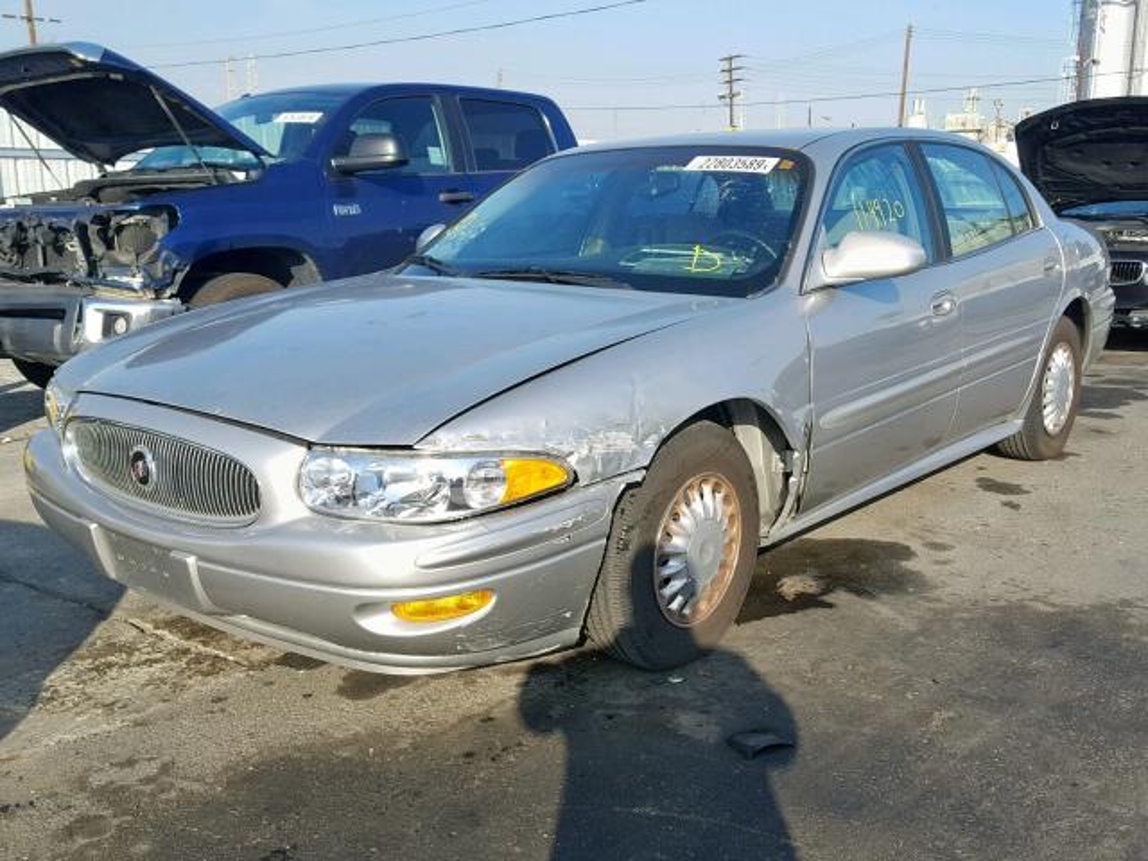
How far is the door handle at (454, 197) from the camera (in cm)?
709.0
